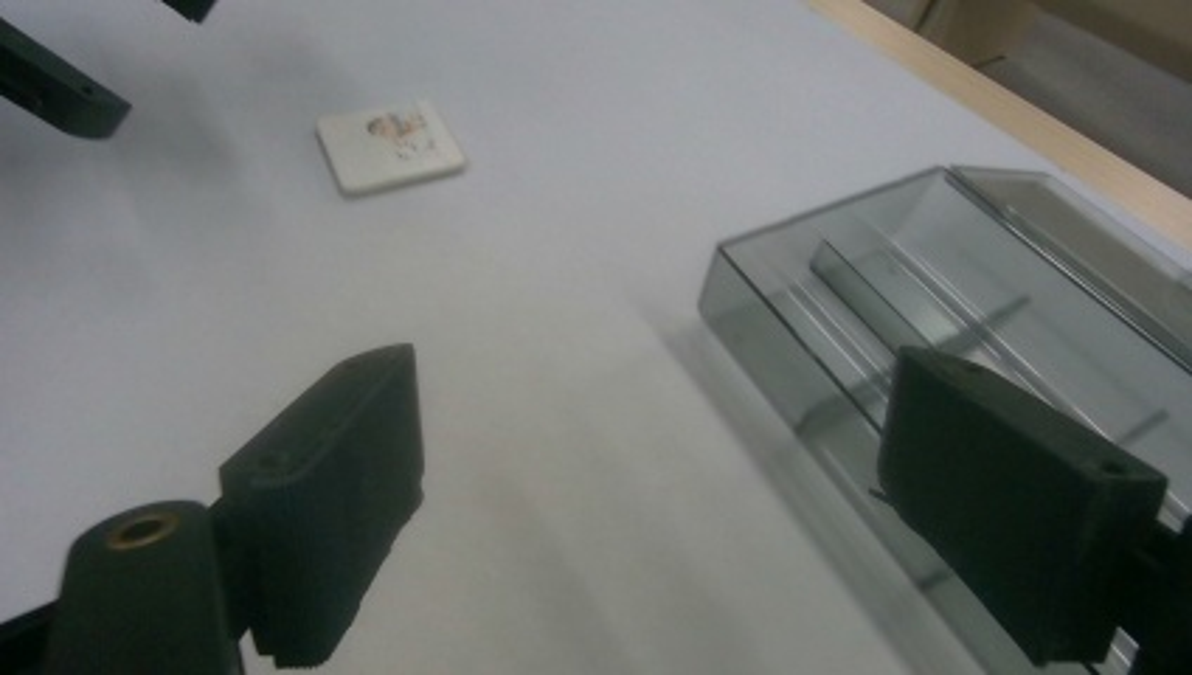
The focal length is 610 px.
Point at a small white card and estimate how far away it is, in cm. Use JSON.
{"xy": [392, 147], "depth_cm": 29.5}
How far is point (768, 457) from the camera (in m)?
0.218
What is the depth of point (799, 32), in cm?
41.7
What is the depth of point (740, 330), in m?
0.234
